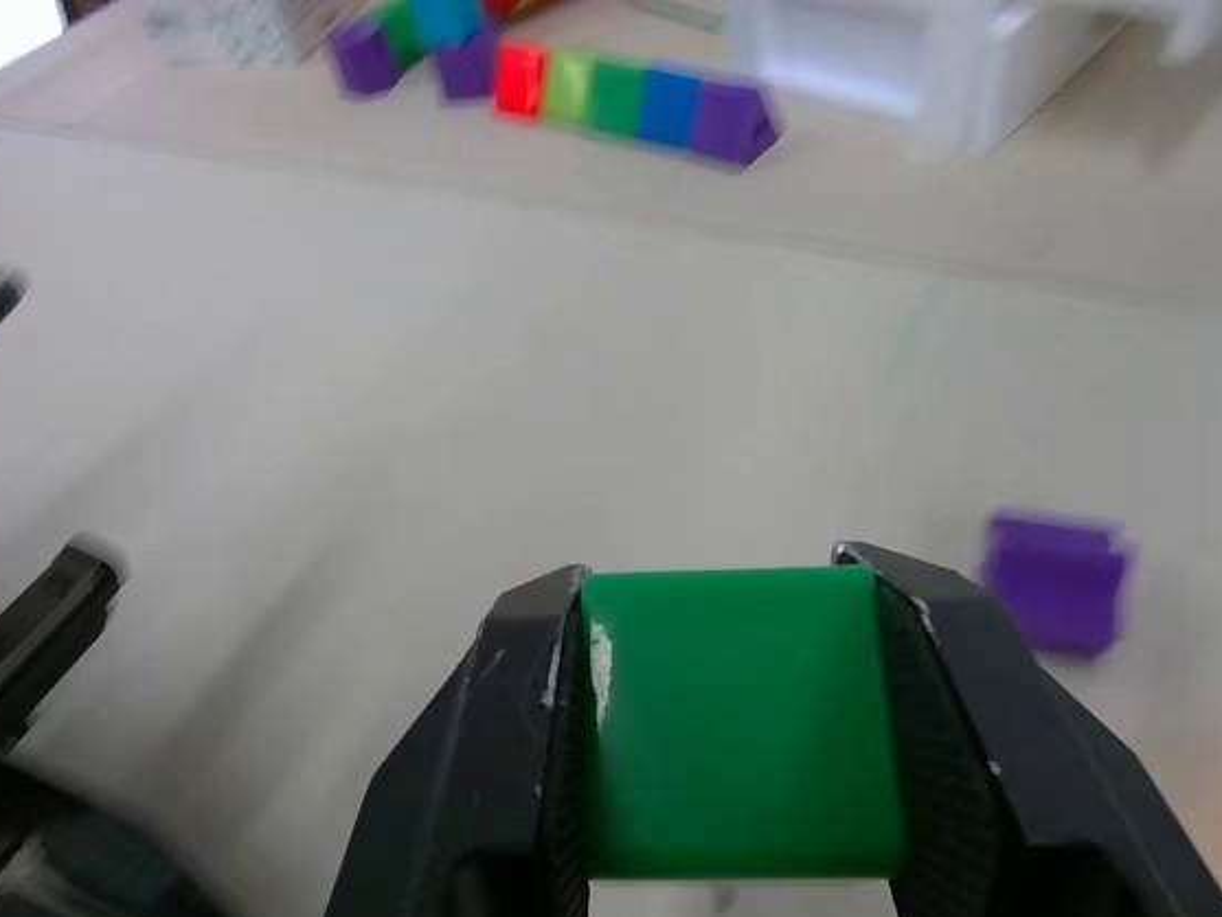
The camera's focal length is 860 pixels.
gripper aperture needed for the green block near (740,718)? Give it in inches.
1.1 inches
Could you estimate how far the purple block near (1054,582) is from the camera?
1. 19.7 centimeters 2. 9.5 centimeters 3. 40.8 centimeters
1
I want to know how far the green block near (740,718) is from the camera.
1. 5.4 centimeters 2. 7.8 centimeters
2
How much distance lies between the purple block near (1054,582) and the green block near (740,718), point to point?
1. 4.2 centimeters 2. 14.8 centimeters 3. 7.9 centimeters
2
